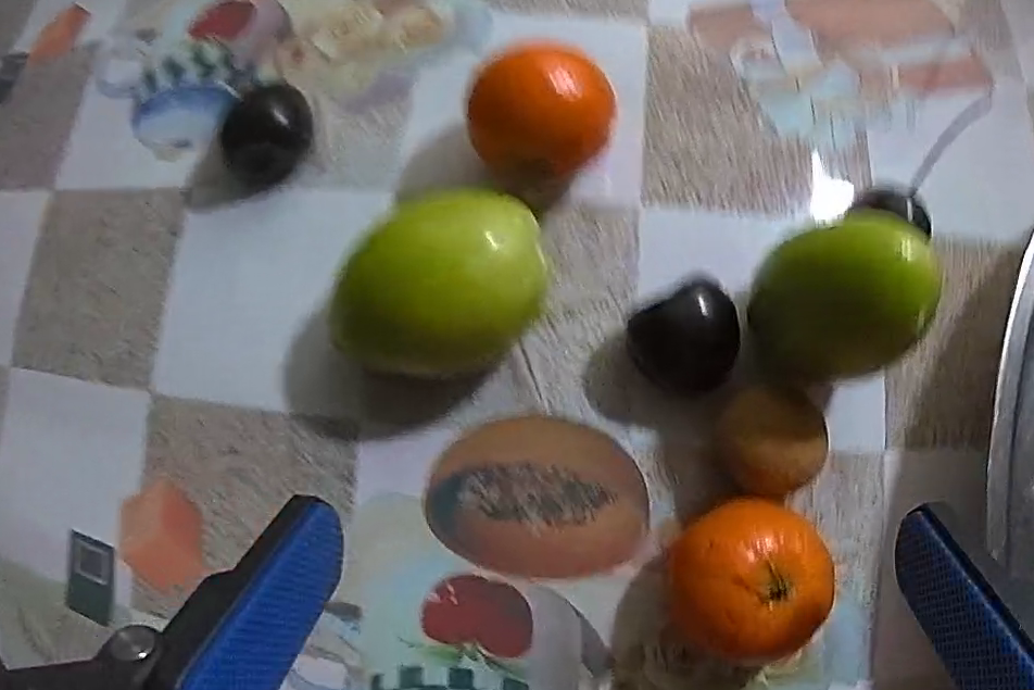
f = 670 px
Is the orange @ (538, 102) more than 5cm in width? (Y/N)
N.
